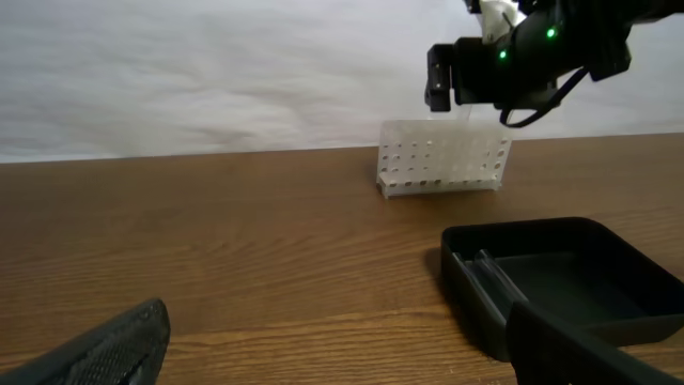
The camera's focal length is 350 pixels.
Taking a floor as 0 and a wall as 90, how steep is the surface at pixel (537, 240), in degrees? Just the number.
82

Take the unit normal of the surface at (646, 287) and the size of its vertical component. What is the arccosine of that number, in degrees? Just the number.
81

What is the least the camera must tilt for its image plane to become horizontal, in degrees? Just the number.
59

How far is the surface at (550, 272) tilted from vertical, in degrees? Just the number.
88

